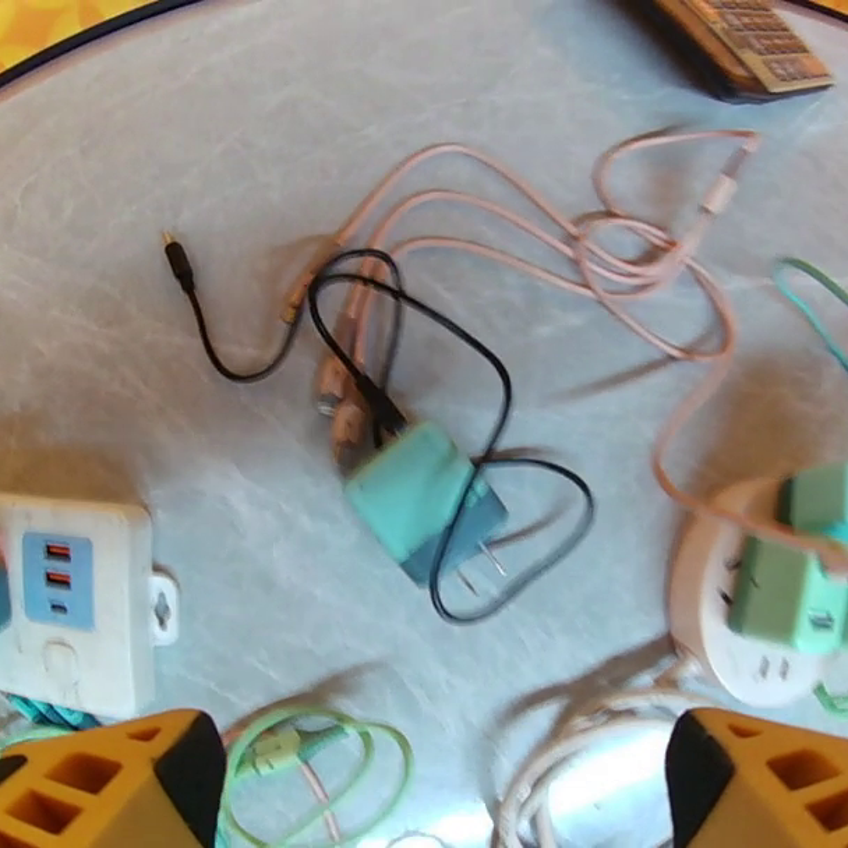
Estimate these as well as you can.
**Question:** When the gripper slides sideways to push the round white socket, which side of the gripper trails, left or right, from the camera's view?
**Answer:** Left.

**Question:** Would a line sliding down from the top of the photo reach the loose teal plug before the round white socket?
**Answer:** Yes.

**Question:** Counting the white power strip and the loose teal plug, how many lie further right in the image than the loose teal plug: one or none?
**Answer:** None.

**Question:** Pulling the white power strip to centre it in the picture: is the leading edge its left or right side?
**Answer:** Right.

**Question:** In a 1x2 grid whose cells are indexed by decreasing x, which cell contains the round white socket, column 0 or column 1?
**Answer:** Column 0.

**Question:** A scan reads the image's pixels row by row starting from the bottom. Which does it reach first, the loose teal plug or the round white socket?
**Answer:** The round white socket.

